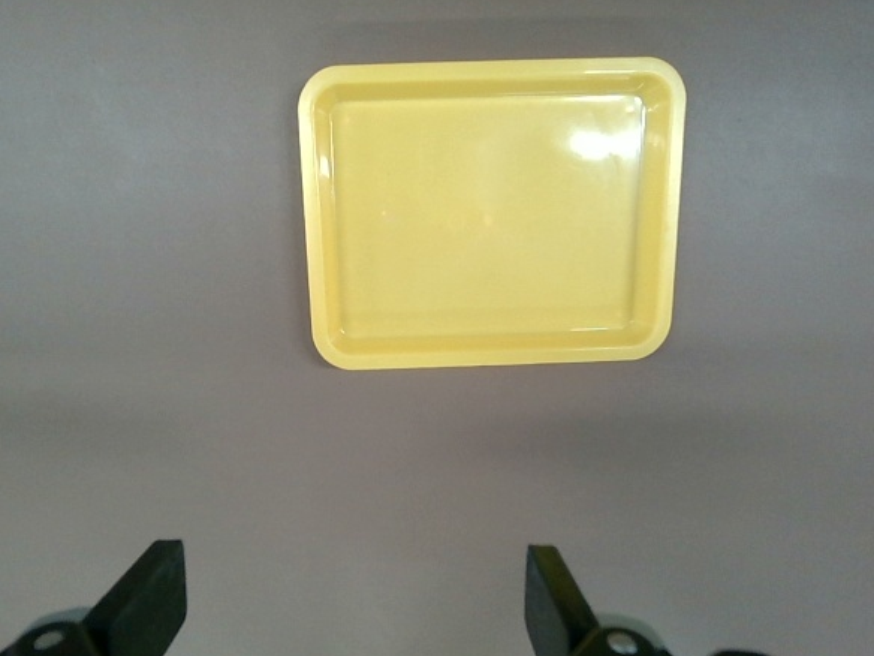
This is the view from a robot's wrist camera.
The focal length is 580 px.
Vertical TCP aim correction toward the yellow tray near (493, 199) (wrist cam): up
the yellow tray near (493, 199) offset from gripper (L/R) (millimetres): 102 to the right
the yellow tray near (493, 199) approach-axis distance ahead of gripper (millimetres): 393
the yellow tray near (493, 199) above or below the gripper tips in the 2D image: above
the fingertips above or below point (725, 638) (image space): above
